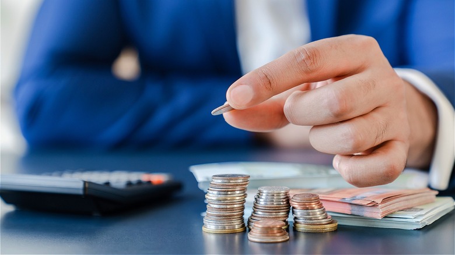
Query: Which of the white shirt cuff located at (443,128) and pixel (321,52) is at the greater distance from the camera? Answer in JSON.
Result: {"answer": "white shirt cuff located at (443,128)"}
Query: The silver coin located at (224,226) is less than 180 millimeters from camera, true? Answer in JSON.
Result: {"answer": false}
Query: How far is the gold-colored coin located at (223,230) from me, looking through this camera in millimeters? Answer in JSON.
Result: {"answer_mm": 365}
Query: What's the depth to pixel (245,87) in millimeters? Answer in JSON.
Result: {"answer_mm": 402}
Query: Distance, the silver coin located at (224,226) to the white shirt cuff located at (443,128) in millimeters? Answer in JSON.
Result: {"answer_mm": 222}
